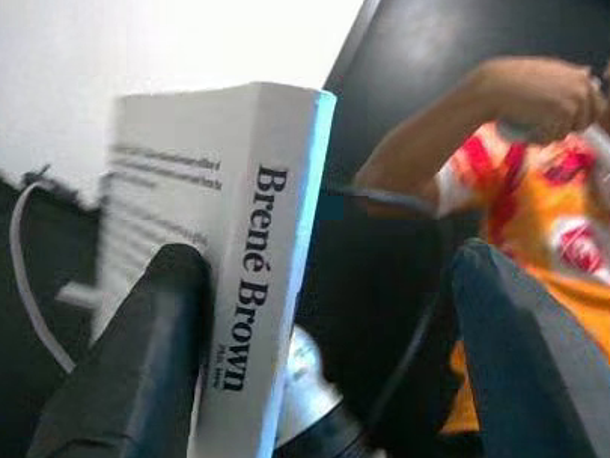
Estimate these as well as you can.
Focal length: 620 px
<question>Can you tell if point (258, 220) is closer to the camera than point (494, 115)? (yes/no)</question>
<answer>yes</answer>
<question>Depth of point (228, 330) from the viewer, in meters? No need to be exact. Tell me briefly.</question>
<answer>Measured from the camera, point (228, 330) is 0.09m away.</answer>
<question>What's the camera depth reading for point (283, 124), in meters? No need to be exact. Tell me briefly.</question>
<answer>Point (283, 124) appears at a camera distance of 0.09m.</answer>
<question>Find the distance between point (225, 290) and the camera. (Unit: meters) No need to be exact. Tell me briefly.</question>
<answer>The distance from the camera to point (225, 290) is 0.09m.</answer>
